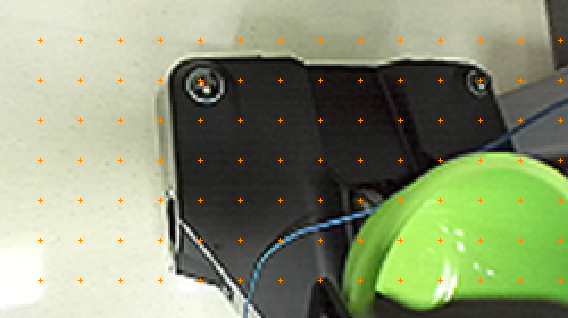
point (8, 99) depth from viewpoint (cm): 65.2
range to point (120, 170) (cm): 68.4
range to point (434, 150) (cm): 55.7
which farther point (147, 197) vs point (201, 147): point (147, 197)
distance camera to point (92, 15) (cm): 72.0
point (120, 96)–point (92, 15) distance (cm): 20.6
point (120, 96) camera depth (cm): 70.8
